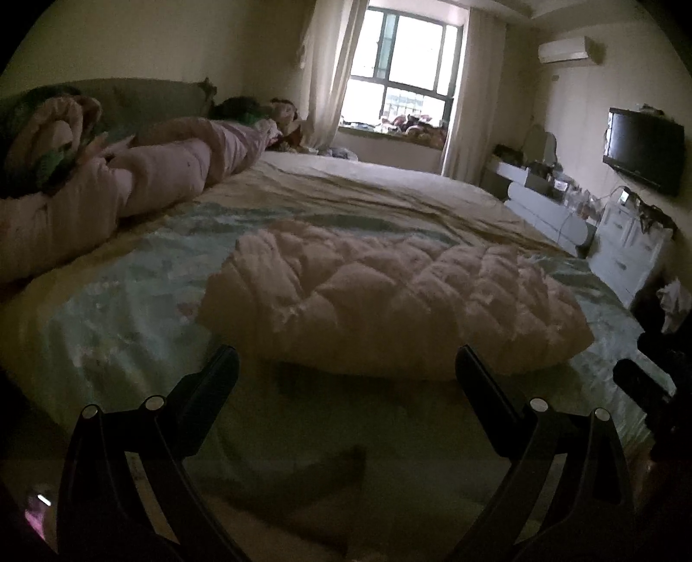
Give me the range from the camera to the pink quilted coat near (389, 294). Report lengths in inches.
11.4 inches
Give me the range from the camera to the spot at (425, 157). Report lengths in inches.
104.5 inches
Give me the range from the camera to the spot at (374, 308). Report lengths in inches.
10.8 inches
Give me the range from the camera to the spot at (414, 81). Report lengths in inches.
105.3 inches
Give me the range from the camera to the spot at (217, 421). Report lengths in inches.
8.5 inches
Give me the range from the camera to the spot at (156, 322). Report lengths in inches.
12.0 inches
